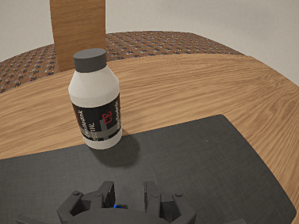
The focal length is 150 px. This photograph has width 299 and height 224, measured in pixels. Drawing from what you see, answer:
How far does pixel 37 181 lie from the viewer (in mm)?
119

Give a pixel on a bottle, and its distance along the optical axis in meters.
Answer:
(96, 99), 0.122 meters

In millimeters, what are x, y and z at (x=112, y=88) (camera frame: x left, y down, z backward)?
(33, -21, -130)

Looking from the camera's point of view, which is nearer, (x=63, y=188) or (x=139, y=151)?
(x=63, y=188)

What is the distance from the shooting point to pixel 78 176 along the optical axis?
134 mm

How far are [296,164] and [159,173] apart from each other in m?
0.234

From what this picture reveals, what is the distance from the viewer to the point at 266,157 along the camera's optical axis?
0.167 m

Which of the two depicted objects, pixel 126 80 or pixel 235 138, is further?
pixel 126 80

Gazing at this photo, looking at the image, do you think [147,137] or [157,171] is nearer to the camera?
[157,171]

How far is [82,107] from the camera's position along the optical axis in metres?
0.125

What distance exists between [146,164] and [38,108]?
20.9 centimetres

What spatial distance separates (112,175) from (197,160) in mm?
97

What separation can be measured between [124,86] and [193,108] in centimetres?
13.2

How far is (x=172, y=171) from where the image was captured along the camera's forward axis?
0.490 ft

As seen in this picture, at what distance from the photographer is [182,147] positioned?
176 mm

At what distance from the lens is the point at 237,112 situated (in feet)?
0.805

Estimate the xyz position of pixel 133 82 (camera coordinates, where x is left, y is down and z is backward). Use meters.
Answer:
(0.031, -0.060, -0.295)

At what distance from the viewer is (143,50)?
8.194 ft
